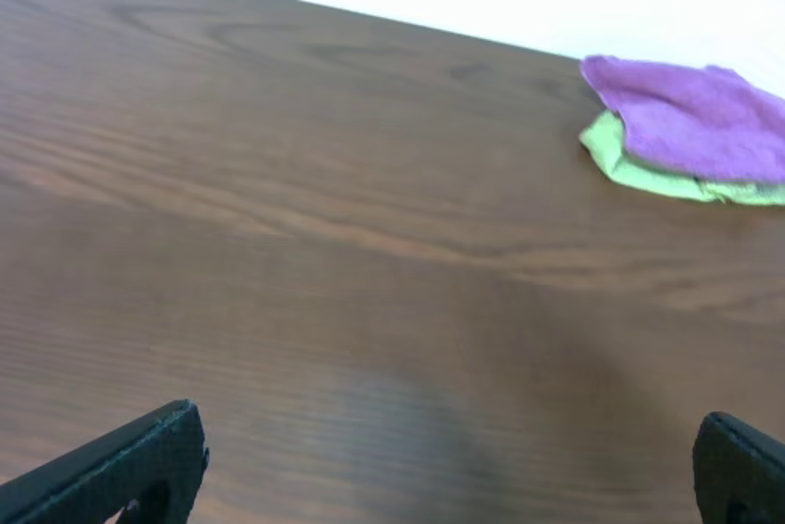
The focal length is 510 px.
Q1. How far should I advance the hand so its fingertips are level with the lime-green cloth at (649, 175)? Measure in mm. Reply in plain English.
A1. The lime-green cloth at (649, 175) lies ahead of the gripper tips, along the gripper axis, by 359 mm.

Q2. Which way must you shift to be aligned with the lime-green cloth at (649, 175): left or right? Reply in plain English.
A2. Measured against the claw, the lime-green cloth at (649, 175) lies right.

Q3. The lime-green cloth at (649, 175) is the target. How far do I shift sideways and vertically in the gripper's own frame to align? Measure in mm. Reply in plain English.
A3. In the gripper's own frame, pointing the fingers straight at the lime-green cloth at (649, 175) calls for a shift of 174 mm to the right and 42 mm down.

